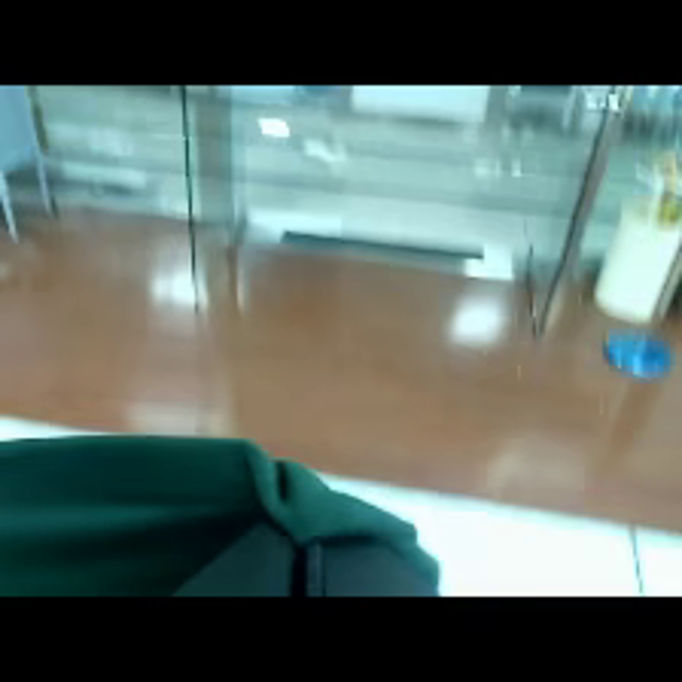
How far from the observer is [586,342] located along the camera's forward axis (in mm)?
1058

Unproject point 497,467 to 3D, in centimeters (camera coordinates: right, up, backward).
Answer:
(24.4, -10.7, -84.4)

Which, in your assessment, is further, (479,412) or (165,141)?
(165,141)

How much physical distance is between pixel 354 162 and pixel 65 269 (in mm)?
533

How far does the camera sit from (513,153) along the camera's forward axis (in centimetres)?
115.7

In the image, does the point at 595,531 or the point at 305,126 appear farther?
the point at 305,126

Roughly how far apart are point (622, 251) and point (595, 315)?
0.106 metres

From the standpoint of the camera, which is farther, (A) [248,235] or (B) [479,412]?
(A) [248,235]

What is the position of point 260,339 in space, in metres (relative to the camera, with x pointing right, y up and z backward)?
(-0.053, 0.059, -1.038)

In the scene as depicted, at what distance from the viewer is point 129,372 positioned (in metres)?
0.966

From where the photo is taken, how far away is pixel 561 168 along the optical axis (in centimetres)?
114.9

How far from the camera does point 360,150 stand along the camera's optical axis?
1.213 metres

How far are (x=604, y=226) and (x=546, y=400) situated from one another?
40.0cm

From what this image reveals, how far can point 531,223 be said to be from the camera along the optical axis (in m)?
1.222

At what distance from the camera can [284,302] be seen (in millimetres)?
1121

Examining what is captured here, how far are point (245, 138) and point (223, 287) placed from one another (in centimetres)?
29.4

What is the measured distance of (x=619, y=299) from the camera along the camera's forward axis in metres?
1.134

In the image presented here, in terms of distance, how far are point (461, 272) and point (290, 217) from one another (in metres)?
0.337

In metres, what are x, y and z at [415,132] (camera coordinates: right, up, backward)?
(0.201, 0.415, -1.174)

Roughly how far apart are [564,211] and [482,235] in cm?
14.1

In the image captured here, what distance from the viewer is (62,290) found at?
112.8cm
